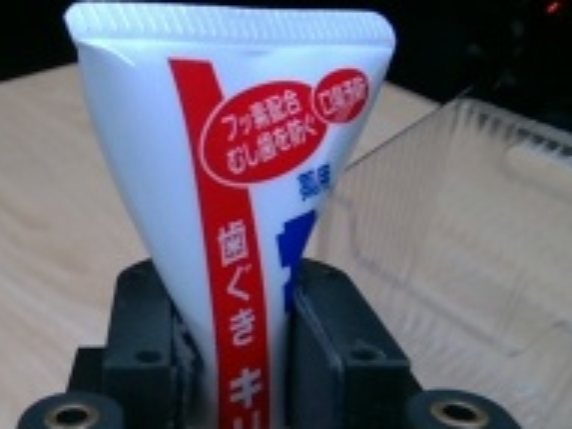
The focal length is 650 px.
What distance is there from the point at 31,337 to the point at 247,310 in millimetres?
253

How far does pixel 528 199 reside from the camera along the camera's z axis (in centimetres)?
29.3

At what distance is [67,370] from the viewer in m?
0.291

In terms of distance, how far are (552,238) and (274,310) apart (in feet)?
0.750

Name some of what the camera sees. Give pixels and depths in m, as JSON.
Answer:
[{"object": "box", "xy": [531, 265], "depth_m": 0.300}]

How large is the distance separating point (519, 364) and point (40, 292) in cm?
23.6

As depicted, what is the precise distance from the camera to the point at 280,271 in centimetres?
8.8

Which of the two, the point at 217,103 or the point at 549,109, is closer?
the point at 217,103

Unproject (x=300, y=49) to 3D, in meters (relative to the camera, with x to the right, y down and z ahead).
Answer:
(0.001, -0.020, 0.084)

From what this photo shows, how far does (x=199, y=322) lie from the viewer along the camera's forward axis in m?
0.085

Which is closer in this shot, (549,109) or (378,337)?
(378,337)

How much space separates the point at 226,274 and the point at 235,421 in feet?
0.069

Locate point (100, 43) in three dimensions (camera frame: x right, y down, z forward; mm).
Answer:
(-22, -20, 76)

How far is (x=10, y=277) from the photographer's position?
338mm

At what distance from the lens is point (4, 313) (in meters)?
0.316

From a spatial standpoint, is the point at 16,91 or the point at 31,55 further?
the point at 31,55

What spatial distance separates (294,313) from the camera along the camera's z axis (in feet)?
0.293

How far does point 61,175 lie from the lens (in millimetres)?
426
